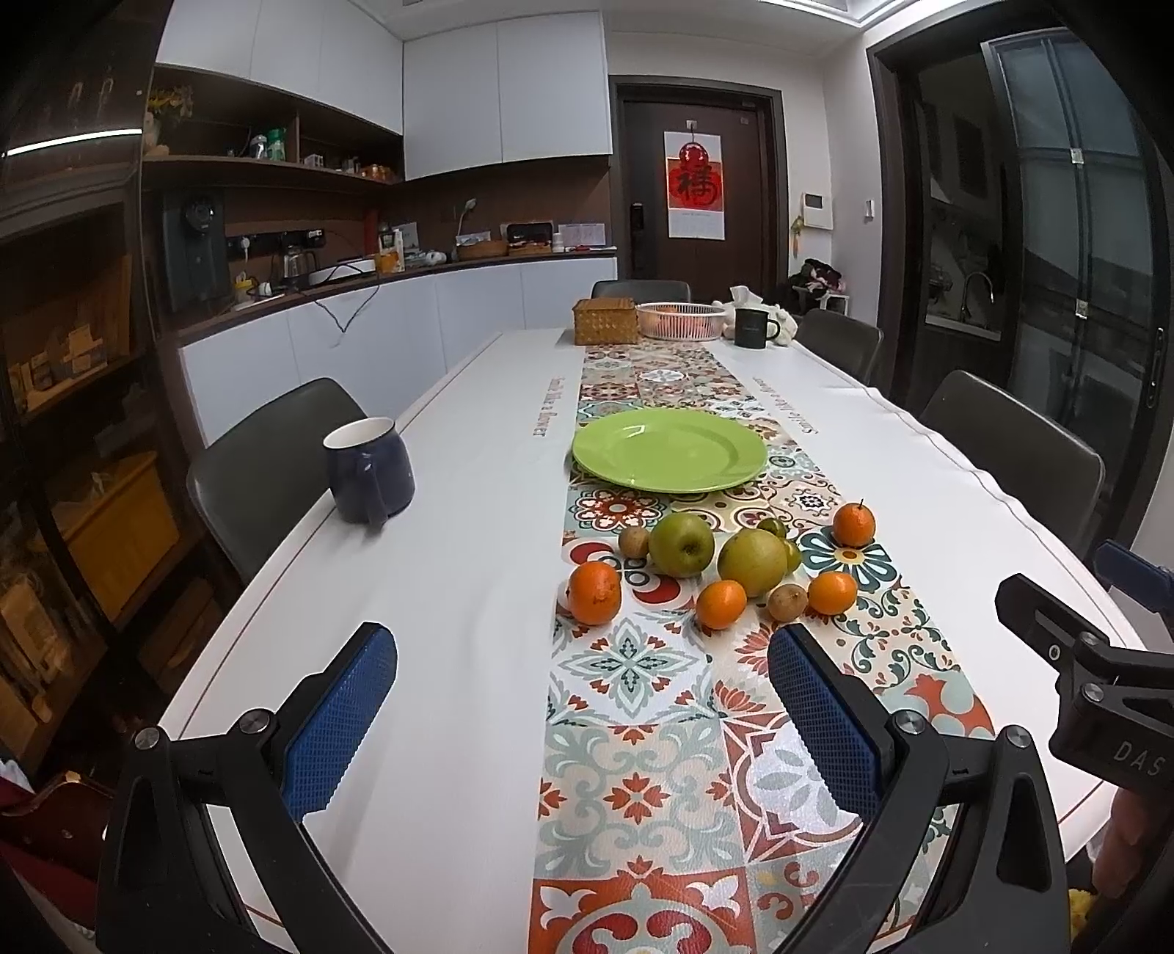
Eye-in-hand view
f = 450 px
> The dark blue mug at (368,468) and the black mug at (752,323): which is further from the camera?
The black mug, I'd say.
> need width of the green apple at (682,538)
I'd estimate 1.9 inches.
